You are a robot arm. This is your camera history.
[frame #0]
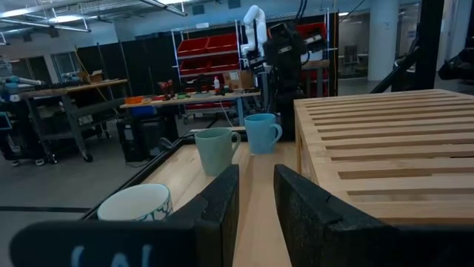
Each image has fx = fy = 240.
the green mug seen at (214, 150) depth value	550 mm.
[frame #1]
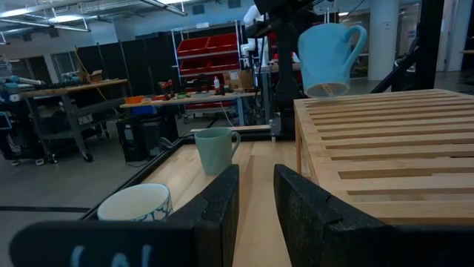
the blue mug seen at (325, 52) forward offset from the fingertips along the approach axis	305 mm.
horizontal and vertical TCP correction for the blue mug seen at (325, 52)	Right 127 mm, up 51 mm.
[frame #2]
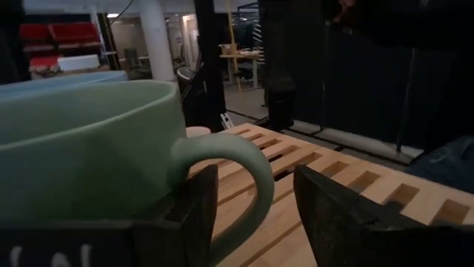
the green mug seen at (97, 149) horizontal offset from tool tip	Left 50 mm.
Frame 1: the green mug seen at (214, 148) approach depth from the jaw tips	410 mm.
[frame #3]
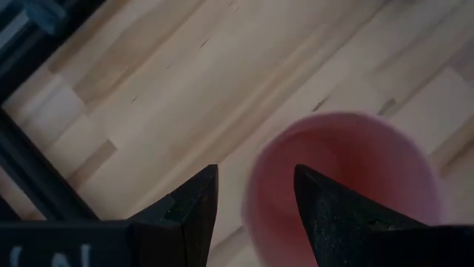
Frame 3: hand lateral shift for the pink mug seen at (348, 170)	Right 78 mm.
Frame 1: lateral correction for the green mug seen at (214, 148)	Left.
